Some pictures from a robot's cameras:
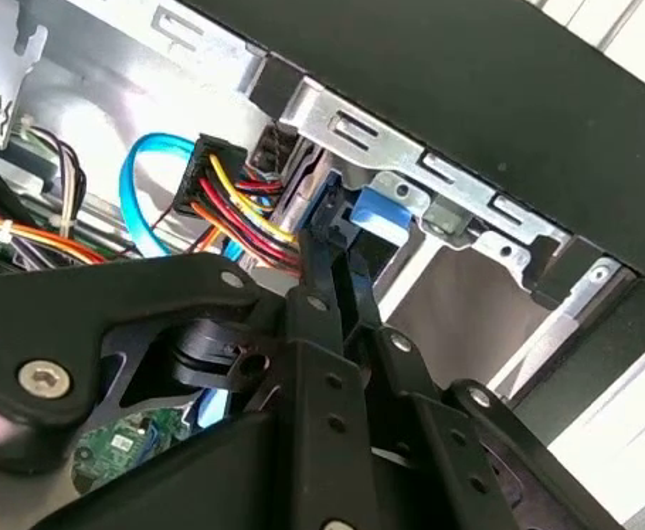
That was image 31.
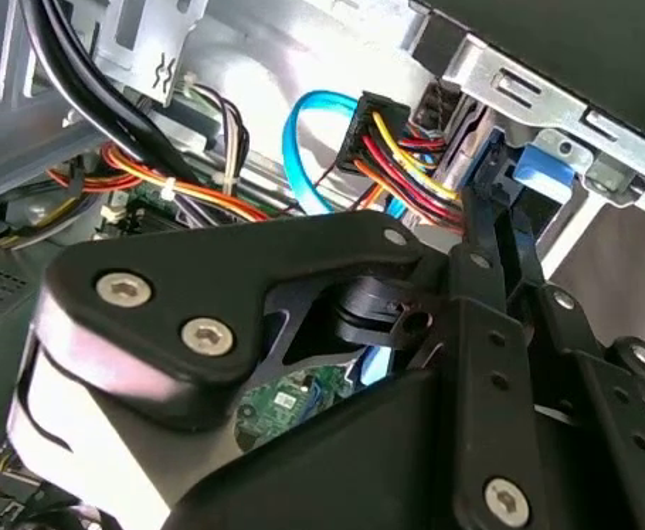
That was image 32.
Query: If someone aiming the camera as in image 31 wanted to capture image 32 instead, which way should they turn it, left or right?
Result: Left.
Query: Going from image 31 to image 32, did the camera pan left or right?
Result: Left.
